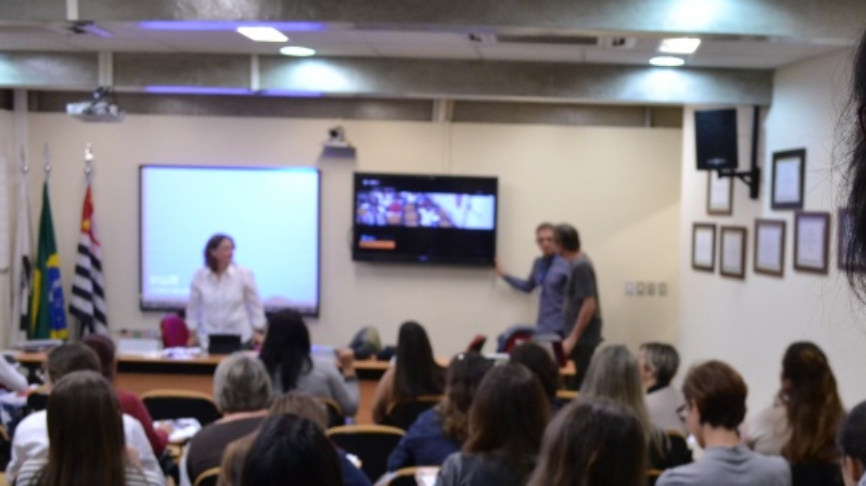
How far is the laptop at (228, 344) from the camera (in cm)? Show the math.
Opposite edges: (208, 344), (244, 344)
Actual span: about 27.9 cm
Apparent span = 244 - 208 = 36 px
Focal length: about 1020 px
Depth = focal length * actual span / apparent span = 1020 * 27.9 / 36 = 790.5 cm
